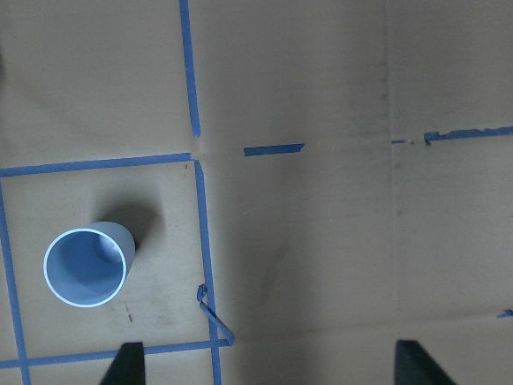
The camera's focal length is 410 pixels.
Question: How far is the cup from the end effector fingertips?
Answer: 37.0 cm

